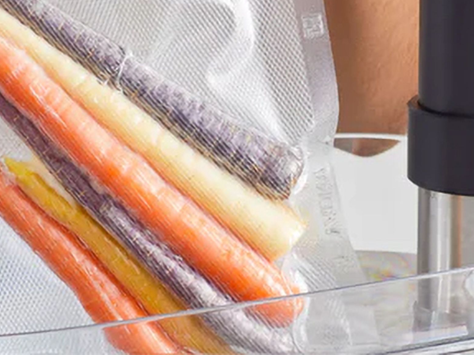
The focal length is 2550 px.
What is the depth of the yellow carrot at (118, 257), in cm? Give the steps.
Opposite edges: (8, 157), (215, 354)
Real span ~ 10.7 cm
Apparent span = sqrt((215 - 8)**2 + (354 - 157)**2) = 286 px
Depth = focal length * real span / apparent span = 2550 * 10.7 / 286 = 95.4 cm
